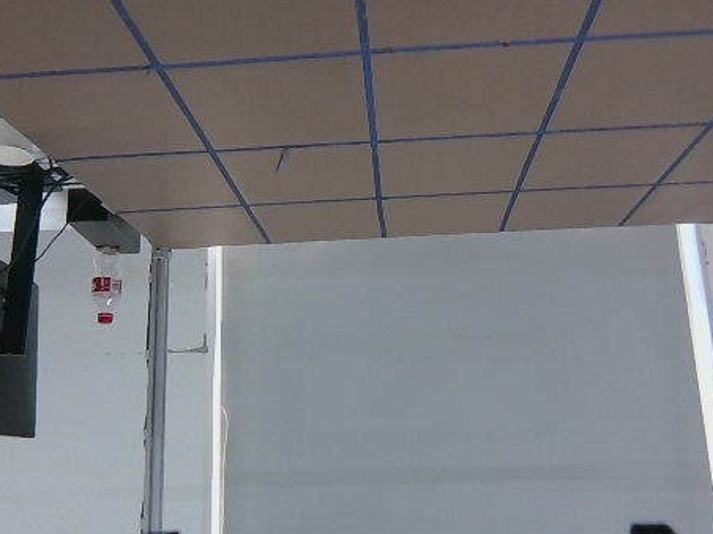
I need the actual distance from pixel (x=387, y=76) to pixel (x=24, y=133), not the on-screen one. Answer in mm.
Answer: 489mm
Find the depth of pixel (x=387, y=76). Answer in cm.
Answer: 89.2cm
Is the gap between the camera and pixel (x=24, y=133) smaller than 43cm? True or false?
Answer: false
